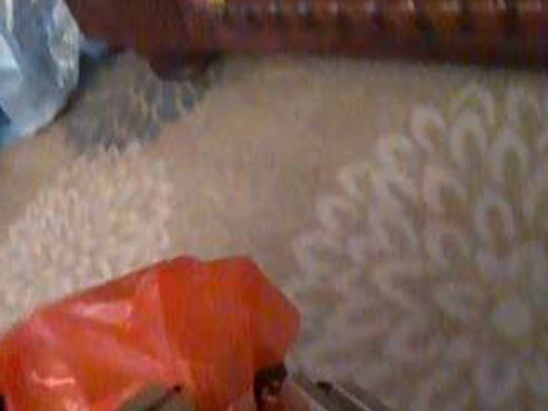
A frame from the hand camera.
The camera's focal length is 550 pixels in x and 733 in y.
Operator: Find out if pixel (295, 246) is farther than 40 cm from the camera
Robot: yep
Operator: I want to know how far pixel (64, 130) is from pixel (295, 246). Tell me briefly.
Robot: Straight-line distance, pixel (64, 130) to pixel (295, 246): 51.3 cm.
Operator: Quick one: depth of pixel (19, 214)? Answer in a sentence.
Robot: The distance between the lens and pixel (19, 214) is 86.1 cm.
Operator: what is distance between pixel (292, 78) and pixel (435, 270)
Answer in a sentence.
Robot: The distance from pixel (292, 78) to pixel (435, 270) is 31.2 cm.
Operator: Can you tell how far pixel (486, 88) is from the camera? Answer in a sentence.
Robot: From where the picture was taken, pixel (486, 88) is about 64.7 cm away.
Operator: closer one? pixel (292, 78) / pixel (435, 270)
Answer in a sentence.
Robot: Between pixel (292, 78) and pixel (435, 270), the one more in the foreground is pixel (435, 270).
